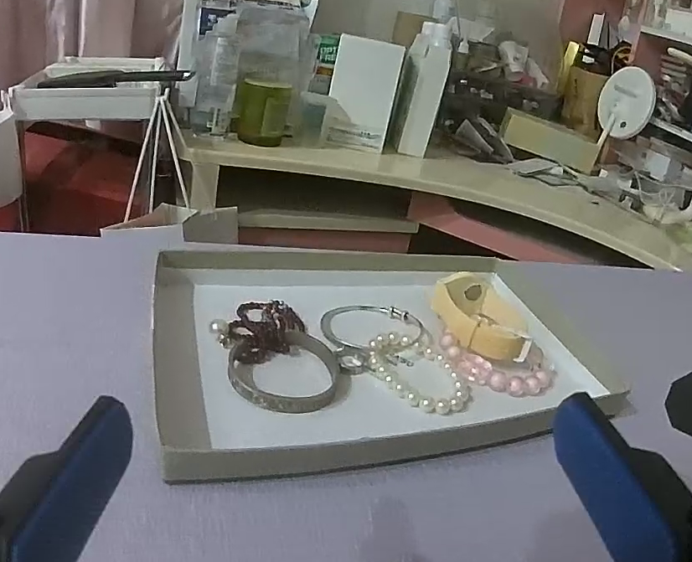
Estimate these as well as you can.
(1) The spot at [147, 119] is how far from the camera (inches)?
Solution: 24.0 in
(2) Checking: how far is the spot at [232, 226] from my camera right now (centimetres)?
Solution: 72.7 cm
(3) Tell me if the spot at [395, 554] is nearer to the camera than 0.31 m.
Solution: yes
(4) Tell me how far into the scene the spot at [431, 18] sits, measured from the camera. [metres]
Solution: 1.032 m
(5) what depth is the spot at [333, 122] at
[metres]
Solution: 0.822 m
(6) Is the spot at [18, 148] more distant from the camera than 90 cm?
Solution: no
